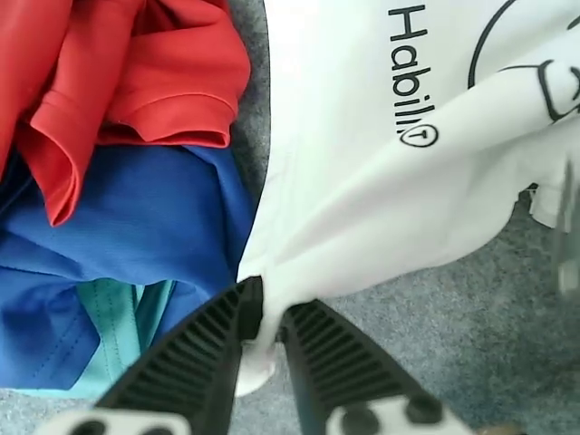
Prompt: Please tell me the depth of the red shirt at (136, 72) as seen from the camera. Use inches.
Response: 7.3

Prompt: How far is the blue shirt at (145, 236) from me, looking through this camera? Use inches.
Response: 6.9

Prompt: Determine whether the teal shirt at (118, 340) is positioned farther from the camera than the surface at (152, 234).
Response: yes

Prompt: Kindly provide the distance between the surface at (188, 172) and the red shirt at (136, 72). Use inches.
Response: 2.0

